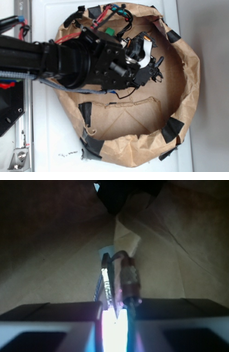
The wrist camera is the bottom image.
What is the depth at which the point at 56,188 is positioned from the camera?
72mm

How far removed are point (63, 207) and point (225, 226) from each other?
3.40 inches

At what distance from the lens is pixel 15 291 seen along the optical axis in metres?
0.07

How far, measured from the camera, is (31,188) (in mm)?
64

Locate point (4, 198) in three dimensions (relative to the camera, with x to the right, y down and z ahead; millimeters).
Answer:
(-46, -28, 58)

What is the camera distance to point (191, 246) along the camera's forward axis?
0.08 metres

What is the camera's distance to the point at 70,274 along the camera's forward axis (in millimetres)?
77

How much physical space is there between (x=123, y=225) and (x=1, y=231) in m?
0.06

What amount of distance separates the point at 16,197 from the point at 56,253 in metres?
0.03

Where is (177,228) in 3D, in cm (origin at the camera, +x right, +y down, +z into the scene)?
(3.4, -2.0, 8.2)

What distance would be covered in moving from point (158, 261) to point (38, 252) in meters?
0.06

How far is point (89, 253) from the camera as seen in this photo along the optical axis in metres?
0.08

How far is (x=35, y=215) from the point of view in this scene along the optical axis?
0.242ft

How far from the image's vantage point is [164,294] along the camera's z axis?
0.08m

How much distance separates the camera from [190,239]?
8.2 centimetres

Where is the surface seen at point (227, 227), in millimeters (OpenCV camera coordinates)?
(59, -20, 76)

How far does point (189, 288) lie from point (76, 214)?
0.07 m

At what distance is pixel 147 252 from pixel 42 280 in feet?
0.18
